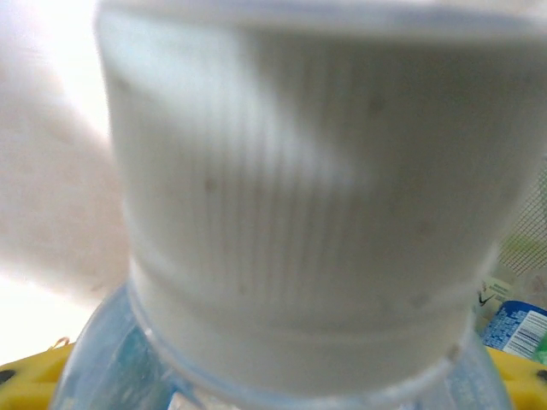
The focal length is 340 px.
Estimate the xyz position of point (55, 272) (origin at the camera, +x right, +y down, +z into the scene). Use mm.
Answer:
(-283, 85, 433)

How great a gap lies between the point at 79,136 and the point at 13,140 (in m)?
0.067

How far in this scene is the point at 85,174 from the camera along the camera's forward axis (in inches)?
13.90

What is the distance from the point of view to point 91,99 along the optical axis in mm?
308

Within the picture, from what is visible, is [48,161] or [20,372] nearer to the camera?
[20,372]

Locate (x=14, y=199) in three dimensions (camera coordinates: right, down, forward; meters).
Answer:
(-0.287, -0.009, 0.369)

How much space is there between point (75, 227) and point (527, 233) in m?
0.453

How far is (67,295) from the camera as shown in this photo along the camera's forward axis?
1.502ft

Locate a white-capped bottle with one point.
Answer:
(299,196)

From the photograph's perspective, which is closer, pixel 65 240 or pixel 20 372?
pixel 20 372

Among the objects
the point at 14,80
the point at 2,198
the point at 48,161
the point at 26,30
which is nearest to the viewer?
the point at 26,30

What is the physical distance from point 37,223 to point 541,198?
491 millimetres

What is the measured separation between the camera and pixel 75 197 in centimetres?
36.9

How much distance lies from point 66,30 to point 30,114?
91 mm

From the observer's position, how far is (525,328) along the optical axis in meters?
0.195

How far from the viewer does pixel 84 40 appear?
279 millimetres

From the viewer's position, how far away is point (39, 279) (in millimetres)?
440

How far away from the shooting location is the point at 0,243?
1.327ft
